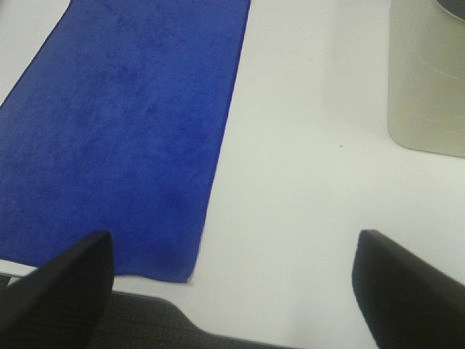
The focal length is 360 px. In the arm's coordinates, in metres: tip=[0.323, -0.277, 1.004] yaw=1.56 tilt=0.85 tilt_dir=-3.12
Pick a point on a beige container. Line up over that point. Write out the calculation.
Beige container: pixel (426, 47)
Spot straight below the gripper: (236, 320)
Error right in the picture ≈ 0.186 m
Error up in the picture ≈ 0.233 m
Picture right, in the arm's axes = (cos(yaw), sin(yaw)) = (cos(1.56), sin(1.56)) = (0.011, 1.000)
Picture up, in the arm's axes = (-sin(yaw), cos(yaw)) = (-1.000, 0.011)
Move = error right × picture right + error up × picture up = 0.186 × (0.011, 1.000) + 0.233 × (-1.000, 0.011) = (-0.231, 0.189) m
Target = tip + move = (0.323, -0.277) + (-0.231, 0.189) = (0.092, -0.088) m
Distance to move = √((-0.231)² + 0.189²) = 0.298 m
Lined up already (within 0.02 m)? 0.298 ≥ 0.02, so no
